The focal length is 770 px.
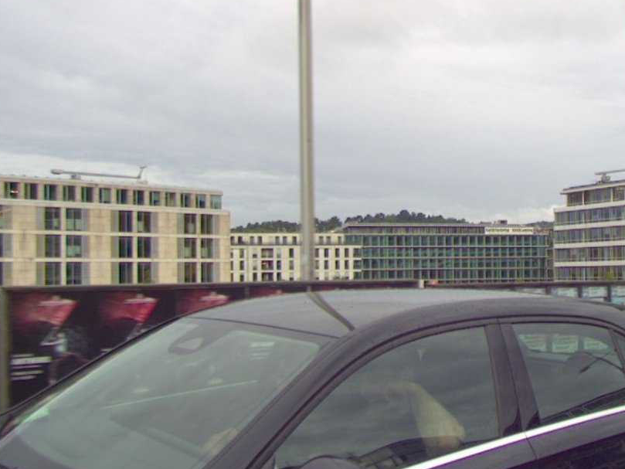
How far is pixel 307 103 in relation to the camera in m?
7.49

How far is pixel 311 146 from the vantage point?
7.53 m

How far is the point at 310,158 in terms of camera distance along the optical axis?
24.7ft

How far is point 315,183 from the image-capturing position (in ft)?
24.6

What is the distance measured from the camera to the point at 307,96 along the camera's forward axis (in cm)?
751

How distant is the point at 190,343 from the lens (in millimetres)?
3224
